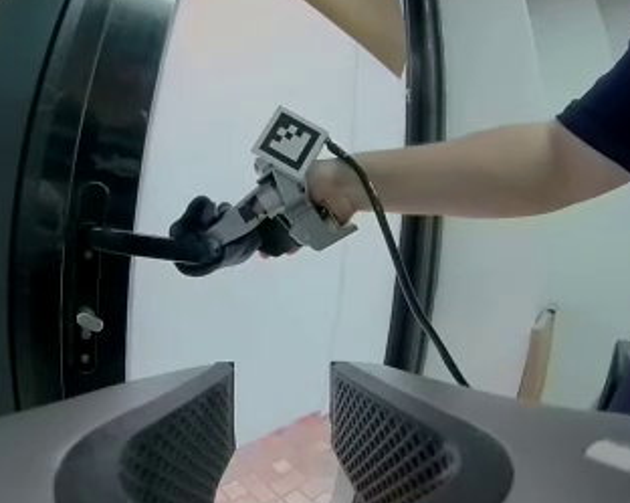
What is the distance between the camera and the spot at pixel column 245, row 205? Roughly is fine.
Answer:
13 in
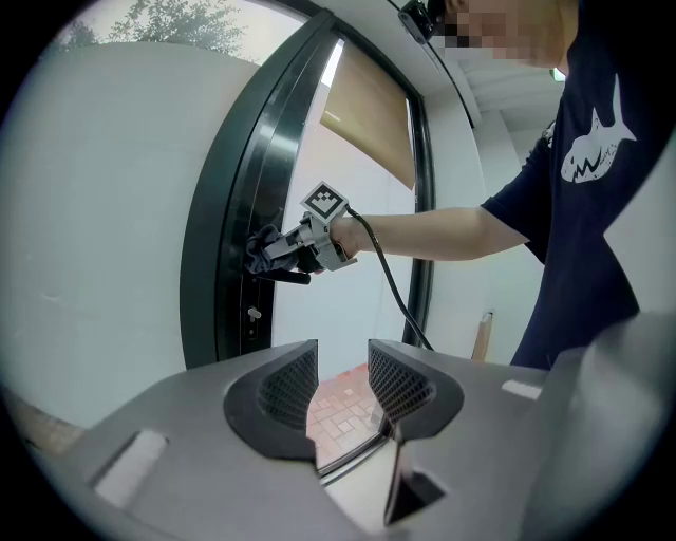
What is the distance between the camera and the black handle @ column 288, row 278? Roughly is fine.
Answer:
13 in
